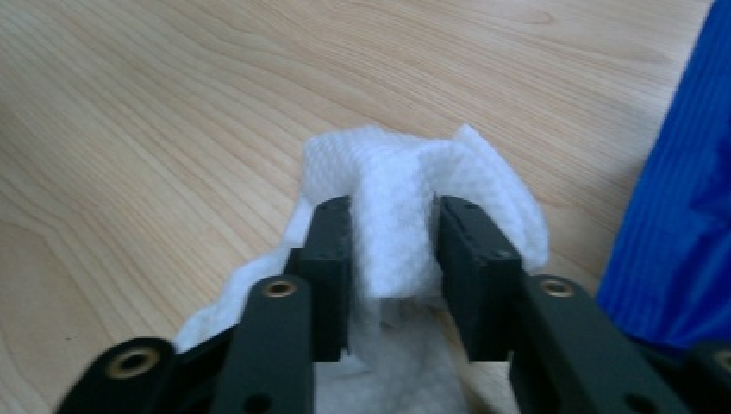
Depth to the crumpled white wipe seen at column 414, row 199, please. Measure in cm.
9.5 cm.
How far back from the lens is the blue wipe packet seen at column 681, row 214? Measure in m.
0.088 m.
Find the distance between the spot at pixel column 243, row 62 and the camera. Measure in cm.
17.1 cm.
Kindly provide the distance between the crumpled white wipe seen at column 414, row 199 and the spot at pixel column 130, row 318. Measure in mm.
90 mm.
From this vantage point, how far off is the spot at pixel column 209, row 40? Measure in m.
0.183 m.
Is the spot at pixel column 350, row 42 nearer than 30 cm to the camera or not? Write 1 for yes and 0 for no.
1
